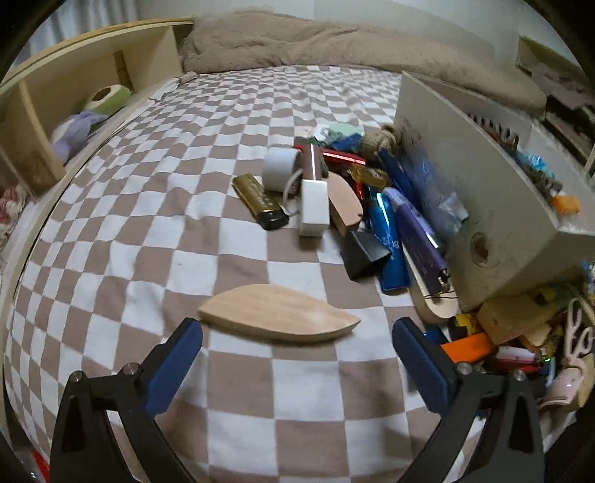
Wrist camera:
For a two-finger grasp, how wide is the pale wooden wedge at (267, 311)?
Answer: The pale wooden wedge at (267, 311): about 34 mm.
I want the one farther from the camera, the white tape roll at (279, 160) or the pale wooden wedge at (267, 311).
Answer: Farther: the white tape roll
